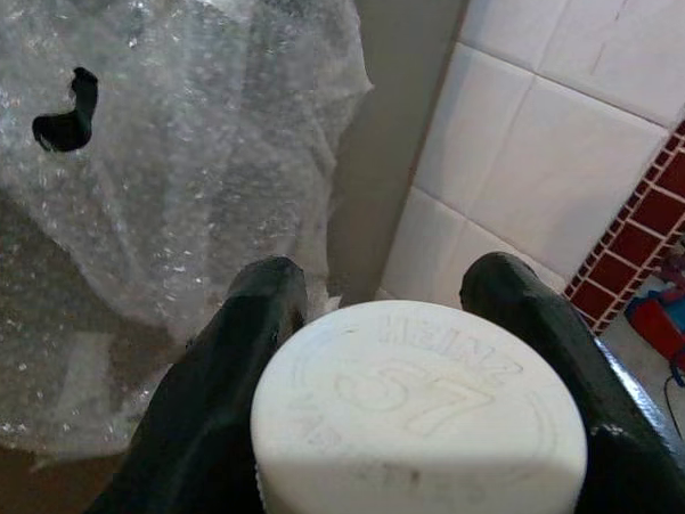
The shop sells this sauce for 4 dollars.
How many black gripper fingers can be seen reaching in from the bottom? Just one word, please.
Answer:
Two
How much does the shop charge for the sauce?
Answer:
The shop charges 4 dollars for it.
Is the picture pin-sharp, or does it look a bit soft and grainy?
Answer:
It looks a bit soft and grainy.
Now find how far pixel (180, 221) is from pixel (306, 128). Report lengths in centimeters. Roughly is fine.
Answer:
About 12 cm.
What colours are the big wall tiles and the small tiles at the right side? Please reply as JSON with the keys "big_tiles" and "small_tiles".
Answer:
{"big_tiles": "white", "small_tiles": "dark red"}
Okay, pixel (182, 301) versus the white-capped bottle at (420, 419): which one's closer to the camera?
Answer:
The white-capped bottle at (420, 419).
